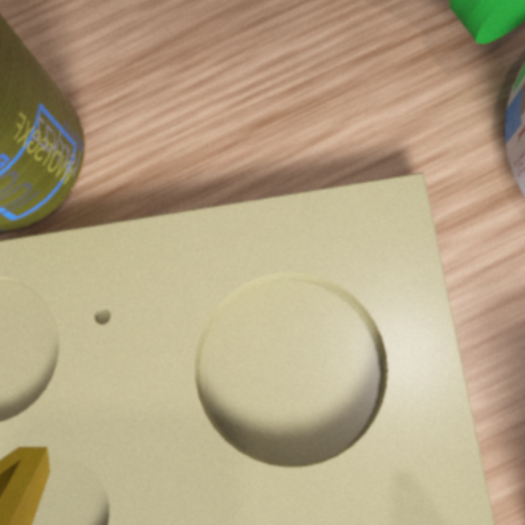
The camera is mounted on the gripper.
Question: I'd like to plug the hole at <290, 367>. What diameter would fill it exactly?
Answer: roughly 5.5cm

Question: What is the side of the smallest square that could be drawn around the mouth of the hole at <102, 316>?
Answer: roughly 0.5cm

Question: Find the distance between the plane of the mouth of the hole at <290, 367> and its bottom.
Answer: roughly 1.0cm

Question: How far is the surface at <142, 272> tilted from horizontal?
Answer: roughly 0°

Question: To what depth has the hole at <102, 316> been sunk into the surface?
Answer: roughly 0.3cm

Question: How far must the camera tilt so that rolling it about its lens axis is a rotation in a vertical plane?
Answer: roughly 79°

